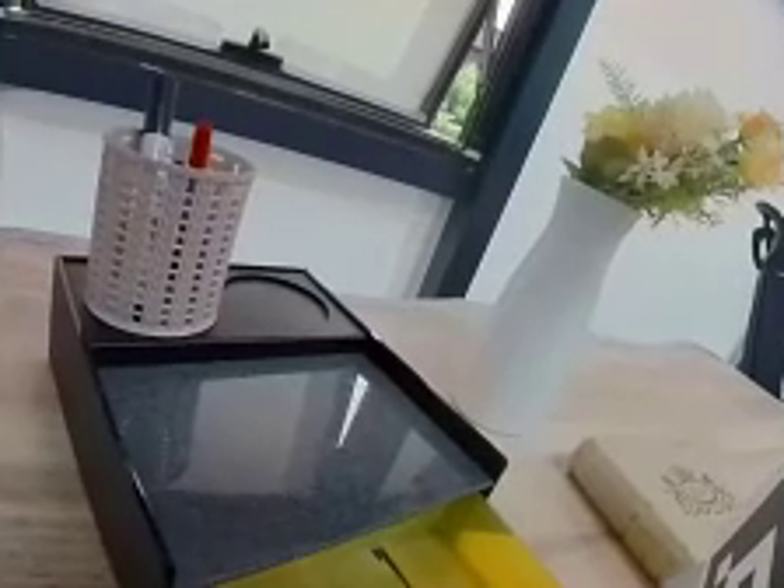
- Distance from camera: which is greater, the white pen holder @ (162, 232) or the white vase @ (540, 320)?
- The more distant is the white vase.
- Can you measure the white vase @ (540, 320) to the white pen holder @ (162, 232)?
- The distance is about 31.2 cm.
